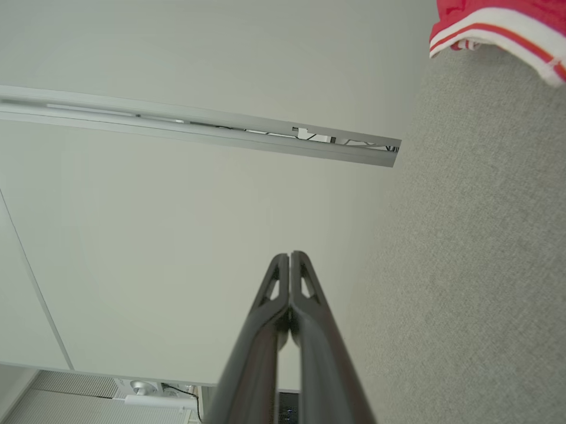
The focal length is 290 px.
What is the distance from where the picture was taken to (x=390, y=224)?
354 mm

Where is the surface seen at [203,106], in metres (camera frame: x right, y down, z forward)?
(-0.181, -0.239, 0.680)

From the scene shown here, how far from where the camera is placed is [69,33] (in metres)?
0.623

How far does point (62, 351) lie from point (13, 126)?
2.644 ft

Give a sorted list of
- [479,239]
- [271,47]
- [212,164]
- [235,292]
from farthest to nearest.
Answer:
[235,292] → [212,164] → [271,47] → [479,239]

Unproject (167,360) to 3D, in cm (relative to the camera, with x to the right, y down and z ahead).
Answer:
(-43.0, 54.7, 103.5)

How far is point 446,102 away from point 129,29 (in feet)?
2.102

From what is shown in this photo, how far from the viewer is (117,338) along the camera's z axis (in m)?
0.992

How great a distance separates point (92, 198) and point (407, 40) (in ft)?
2.741

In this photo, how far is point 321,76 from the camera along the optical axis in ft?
2.113

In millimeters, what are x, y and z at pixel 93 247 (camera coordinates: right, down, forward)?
(-551, 104, 840)

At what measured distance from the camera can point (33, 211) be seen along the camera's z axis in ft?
2.612

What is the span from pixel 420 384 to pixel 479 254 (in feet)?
0.410

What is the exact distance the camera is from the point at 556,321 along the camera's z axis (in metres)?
0.135

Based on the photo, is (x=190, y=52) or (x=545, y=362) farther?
(x=190, y=52)

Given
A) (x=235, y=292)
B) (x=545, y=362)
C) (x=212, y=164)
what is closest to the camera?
(x=545, y=362)

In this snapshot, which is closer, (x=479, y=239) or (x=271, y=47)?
(x=479, y=239)

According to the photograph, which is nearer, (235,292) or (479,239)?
(479,239)

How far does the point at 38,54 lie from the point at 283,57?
531mm

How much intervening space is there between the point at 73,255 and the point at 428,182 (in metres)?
0.968

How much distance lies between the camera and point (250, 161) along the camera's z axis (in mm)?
724

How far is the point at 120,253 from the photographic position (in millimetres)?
846

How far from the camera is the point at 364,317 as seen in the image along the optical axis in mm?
394
